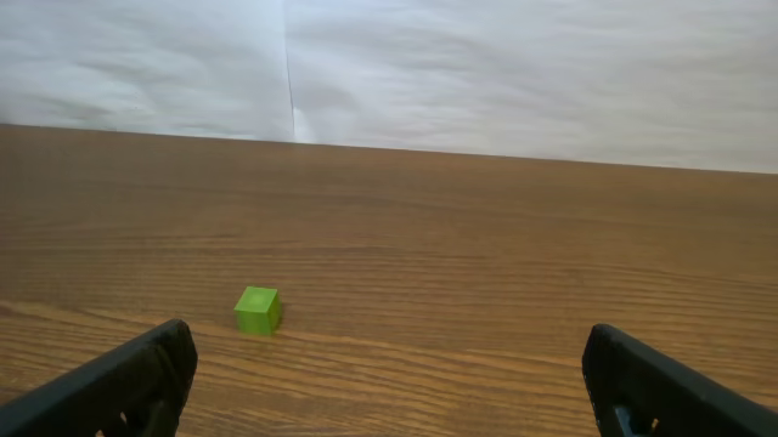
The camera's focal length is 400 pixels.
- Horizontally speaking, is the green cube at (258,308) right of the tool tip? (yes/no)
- No
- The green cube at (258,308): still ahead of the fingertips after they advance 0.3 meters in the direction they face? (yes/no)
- No
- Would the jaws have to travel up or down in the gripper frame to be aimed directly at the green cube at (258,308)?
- Down
